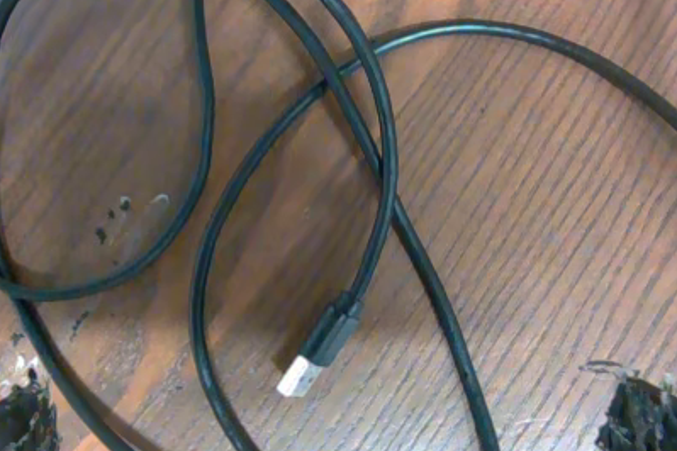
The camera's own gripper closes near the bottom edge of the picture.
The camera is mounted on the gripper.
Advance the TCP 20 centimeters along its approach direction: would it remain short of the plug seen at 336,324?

no

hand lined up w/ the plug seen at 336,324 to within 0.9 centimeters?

no

